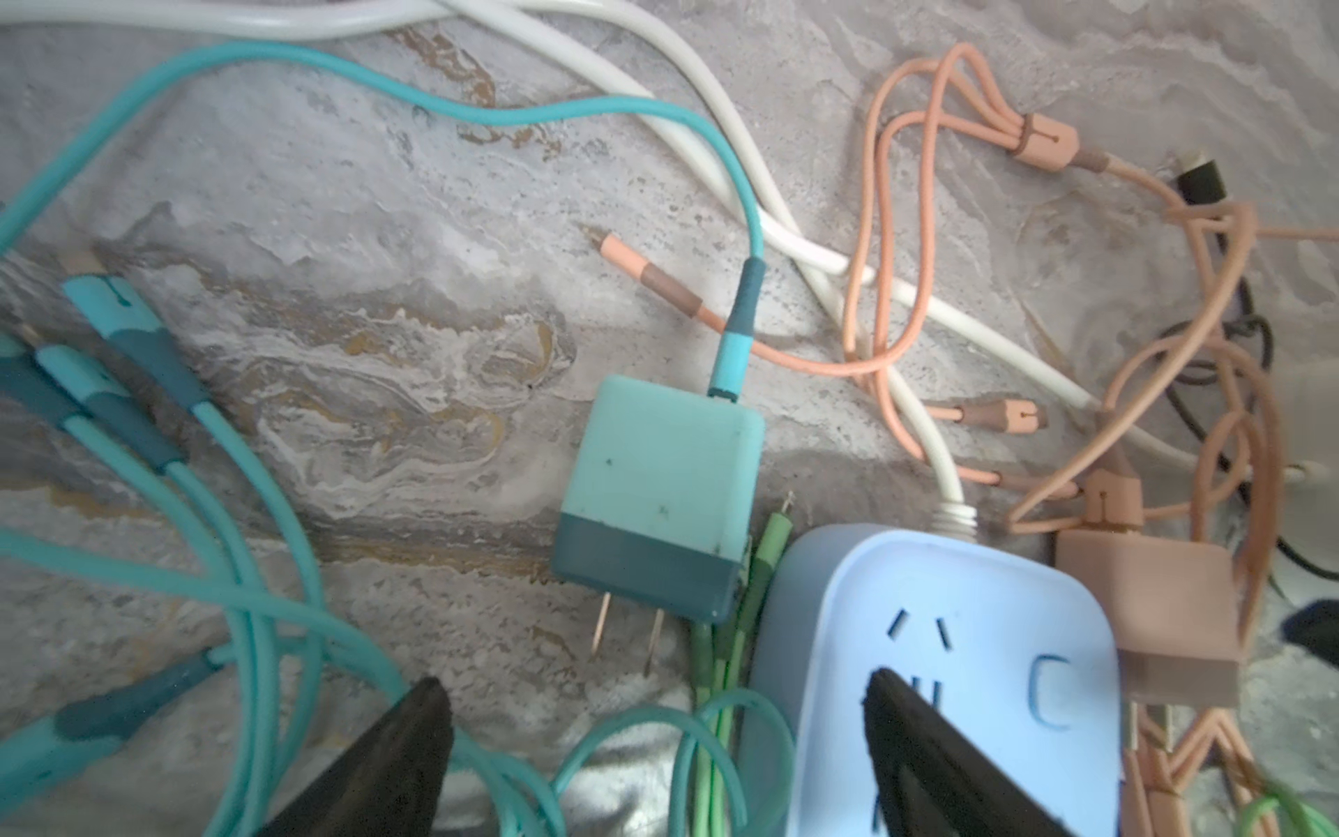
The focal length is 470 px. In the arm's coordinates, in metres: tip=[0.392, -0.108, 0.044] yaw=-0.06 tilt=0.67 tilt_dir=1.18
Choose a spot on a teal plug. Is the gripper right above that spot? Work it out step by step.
Teal plug: pixel (660, 492)
Spot straight below the gripper: (622, 652)
Offset right in the image ≈ 0.002 m
Offset up in the image ≈ 0.038 m
Image right, in the arm's axes = (cos(yaw), sin(yaw)) = (cos(-0.06), sin(-0.06)) = (0.998, -0.060)
Image up, in the arm's axes = (-sin(yaw), cos(yaw)) = (0.060, 0.998)
Move = offset right · image right + offset up · image up = 0.002 · (0.998, -0.060) + 0.038 · (0.060, 0.998) = (0.004, 0.038) m
Goal = tip + move = (0.392, -0.108) + (0.004, 0.038) = (0.396, -0.070) m
Length of the move = √(0.004² + 0.038²) = 0.038 m
Lined up (within 0.02 m)? 0.038 ≥ 0.02, so no
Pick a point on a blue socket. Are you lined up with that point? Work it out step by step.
Blue socket: pixel (963, 602)
Spot straight below the gripper: (622, 652)
Offset right in the image ≈ 0.081 m
Offset up in the image ≈ 0.013 m
Image right, in the arm's axes = (cos(yaw), sin(yaw)) = (cos(-0.06), sin(-0.06)) = (0.998, -0.060)
Image up, in the arm's axes = (-sin(yaw), cos(yaw)) = (0.060, 0.998)
Move = offset right · image right + offset up · image up = 0.081 · (0.998, -0.060) + 0.013 · (0.060, 0.998) = (0.082, 0.008) m
Goal = tip + move = (0.392, -0.108) + (0.082, 0.008) = (0.474, -0.100) m
Length of the move = √(0.082² + 0.008²) = 0.082 m
Lined up (within 0.02 m)? 0.082 ≥ 0.02, so no
